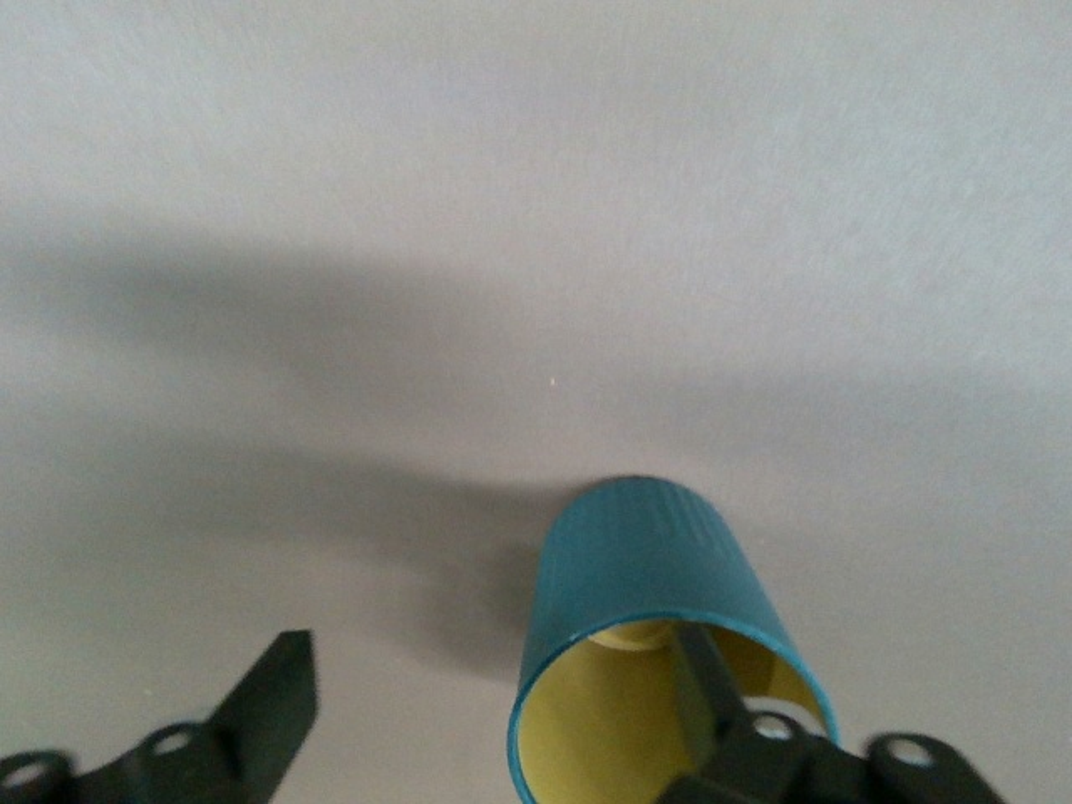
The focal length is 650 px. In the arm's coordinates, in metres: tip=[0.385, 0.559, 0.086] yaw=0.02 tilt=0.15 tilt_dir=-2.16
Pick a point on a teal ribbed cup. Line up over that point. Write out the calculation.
Teal ribbed cup: pixel (645, 578)
Going straight down, the gripper lands at: (528, 509)
Offset right in the picture ≈ 0.038 m
Offset up in the picture ≈ 0.012 m (measured parallel to the ground, though from here the point appears below the landing spot)
Picture right, in the arm's axes = (cos(yaw), sin(yaw)) = (cos(0.02), sin(0.02)) = (1.000, 0.020)
Picture up, in the arm's axes = (-sin(yaw), cos(yaw)) = (-0.020, 1.000)
Move = offset right × picture right + offset up × picture up = 0.038 × (1.000, 0.020) + 0.012 × (-0.020, 1.000) = (0.038, 0.013) m
Target = tip + move = (0.385, 0.559) + (0.038, 0.013) = (0.423, 0.572) m
Length of the move = √(0.038² + 0.013²) = 0.040 m
Lined up before moving (within 0.02 m)? 0.040 ≥ 0.02, so no
